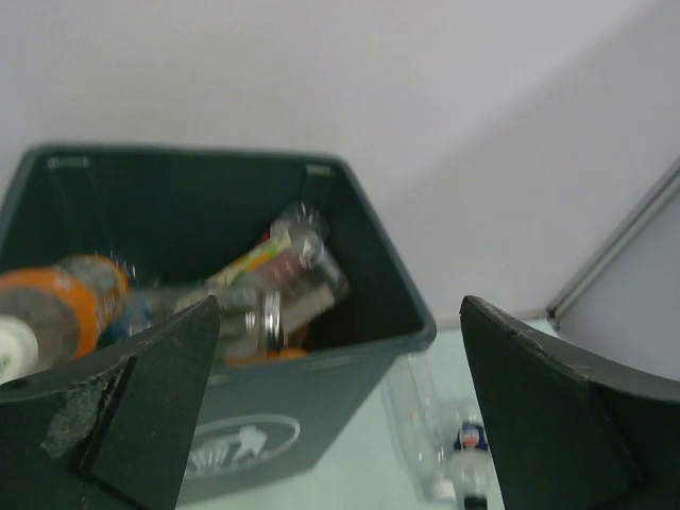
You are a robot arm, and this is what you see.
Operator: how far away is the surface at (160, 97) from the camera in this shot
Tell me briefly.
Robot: Close to 39.0 centimetres.
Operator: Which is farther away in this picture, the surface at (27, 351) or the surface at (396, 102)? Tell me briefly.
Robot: The farther one is the surface at (396, 102).
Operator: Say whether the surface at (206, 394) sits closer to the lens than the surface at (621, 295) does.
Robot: yes
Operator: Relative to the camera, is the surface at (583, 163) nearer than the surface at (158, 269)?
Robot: no
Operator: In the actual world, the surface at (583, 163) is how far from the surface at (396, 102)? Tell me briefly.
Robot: I'd say 35.2 centimetres.
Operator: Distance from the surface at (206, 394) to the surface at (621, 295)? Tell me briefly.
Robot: 82.8 centimetres
